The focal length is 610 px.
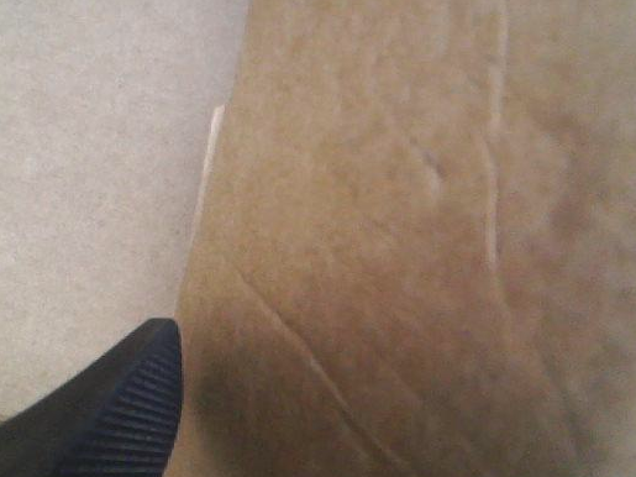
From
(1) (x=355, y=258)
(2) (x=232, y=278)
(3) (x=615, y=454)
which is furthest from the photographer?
(2) (x=232, y=278)

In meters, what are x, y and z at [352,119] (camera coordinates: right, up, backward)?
(0.006, 0.019, -0.098)

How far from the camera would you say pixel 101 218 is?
6.61 inches

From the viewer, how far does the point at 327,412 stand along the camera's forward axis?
96 mm

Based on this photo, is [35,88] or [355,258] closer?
[355,258]

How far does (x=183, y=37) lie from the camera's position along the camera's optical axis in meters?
0.151

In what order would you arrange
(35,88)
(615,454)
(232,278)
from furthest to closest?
1. (35,88)
2. (232,278)
3. (615,454)

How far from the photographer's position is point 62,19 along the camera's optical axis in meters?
0.155

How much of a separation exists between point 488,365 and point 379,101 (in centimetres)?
4.2

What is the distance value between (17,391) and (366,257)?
14.1 centimetres

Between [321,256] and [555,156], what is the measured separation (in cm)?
4.2

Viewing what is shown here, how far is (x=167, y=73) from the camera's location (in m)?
0.154

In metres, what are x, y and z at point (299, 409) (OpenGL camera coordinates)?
(-0.003, -0.028, -0.101)

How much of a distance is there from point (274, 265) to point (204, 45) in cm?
6.9

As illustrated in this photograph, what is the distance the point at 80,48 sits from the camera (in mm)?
156

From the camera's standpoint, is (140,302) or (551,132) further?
(140,302)

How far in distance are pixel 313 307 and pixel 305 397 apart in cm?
1.4

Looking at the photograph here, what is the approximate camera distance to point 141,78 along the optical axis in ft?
0.509

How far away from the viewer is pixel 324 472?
0.315 feet

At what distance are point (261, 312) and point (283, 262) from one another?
1.1cm

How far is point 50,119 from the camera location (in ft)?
0.534

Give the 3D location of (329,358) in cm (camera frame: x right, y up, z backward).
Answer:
(0.2, -1.9, -9.6)
